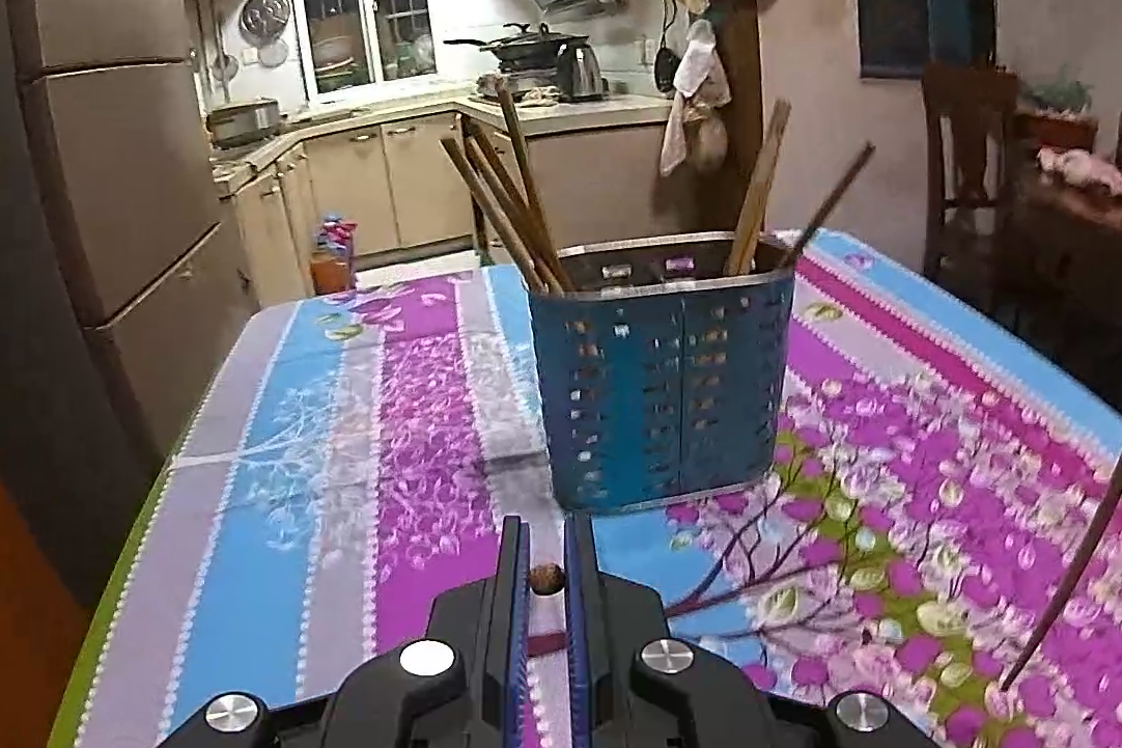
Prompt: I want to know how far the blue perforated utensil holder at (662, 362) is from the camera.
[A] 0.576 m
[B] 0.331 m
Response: B

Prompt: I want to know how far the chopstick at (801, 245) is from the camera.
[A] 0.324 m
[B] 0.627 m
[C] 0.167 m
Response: A

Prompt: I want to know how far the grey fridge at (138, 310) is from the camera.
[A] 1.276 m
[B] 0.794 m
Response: B

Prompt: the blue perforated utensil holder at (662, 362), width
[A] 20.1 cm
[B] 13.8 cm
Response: B

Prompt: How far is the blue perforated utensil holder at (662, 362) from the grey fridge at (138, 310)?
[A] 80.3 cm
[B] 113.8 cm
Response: A

